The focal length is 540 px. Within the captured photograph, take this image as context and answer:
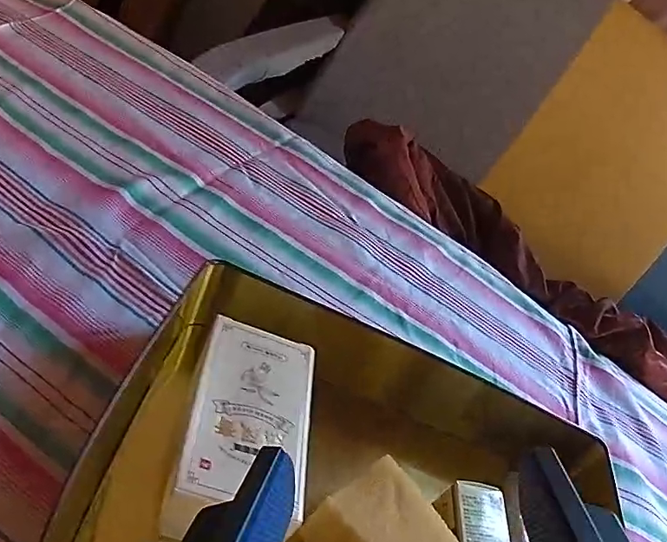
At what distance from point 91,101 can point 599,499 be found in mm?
493

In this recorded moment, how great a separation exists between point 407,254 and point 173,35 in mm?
1142

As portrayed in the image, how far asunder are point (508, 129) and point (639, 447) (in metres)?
0.663

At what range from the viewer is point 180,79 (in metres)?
0.502

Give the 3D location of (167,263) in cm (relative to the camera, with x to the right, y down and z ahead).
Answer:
(-10.5, -0.6, 32.7)

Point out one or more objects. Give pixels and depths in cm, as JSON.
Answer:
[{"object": "maroon cloth", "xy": [453, 197], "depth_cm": 60.6}, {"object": "tray", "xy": [410, 386], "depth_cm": 30.4}]

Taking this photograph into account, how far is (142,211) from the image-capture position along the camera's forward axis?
0.350 meters

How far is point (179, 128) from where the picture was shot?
0.440m

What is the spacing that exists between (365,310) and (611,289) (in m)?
0.790

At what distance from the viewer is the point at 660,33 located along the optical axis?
82.3 cm

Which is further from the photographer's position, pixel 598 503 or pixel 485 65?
pixel 485 65

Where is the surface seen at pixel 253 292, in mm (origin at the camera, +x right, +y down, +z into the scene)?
(-43, 11, 281)

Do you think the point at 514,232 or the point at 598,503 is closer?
the point at 598,503

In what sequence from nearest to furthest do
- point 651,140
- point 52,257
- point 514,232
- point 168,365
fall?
point 168,365 → point 52,257 → point 514,232 → point 651,140

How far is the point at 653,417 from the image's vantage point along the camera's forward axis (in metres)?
0.463

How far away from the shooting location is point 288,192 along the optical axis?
0.441 metres

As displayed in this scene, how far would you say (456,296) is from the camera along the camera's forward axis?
1.448 ft

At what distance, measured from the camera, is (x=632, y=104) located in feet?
2.768
